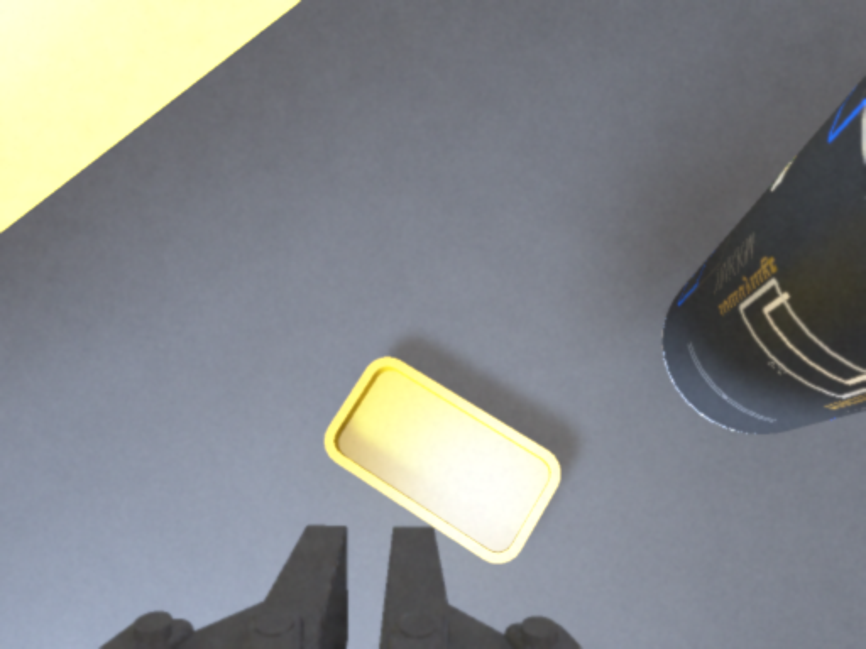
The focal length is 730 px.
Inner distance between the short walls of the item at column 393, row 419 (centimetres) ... 6.0 cm
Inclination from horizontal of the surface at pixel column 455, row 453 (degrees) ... 0 degrees
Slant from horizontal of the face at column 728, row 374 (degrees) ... 90 degrees
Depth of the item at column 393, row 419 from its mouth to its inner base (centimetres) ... 0.8 cm
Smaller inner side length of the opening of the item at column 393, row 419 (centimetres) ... 3.0 cm
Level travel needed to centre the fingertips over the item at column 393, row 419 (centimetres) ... 2.8 cm
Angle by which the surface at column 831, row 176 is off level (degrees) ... 90 degrees
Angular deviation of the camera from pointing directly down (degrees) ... 15 degrees
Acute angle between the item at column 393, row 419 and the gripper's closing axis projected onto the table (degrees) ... 31 degrees
